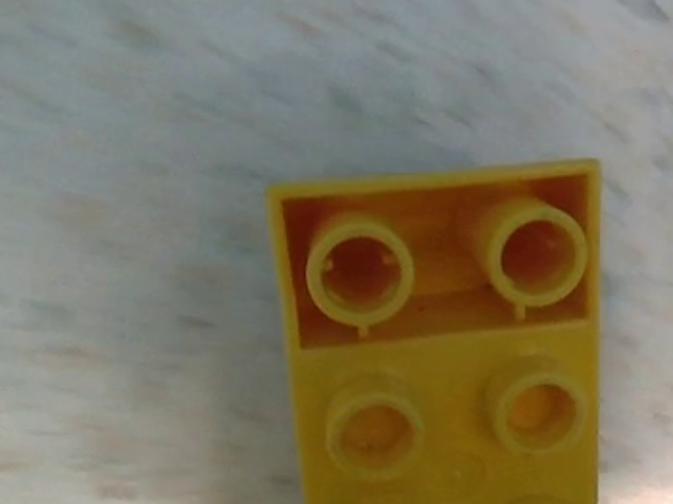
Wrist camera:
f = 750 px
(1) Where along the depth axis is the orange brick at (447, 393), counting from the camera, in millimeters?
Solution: The depth is 77 millimeters.
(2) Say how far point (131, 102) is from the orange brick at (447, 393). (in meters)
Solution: Looks like 0.053 meters.
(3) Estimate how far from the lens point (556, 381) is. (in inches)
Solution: 2.9 inches, roughly.
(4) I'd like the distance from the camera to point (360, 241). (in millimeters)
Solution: About 77 millimeters.
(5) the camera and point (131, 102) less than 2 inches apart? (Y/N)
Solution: N
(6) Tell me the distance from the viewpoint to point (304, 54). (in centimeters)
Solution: Roughly 9.7 centimeters from the viewpoint.
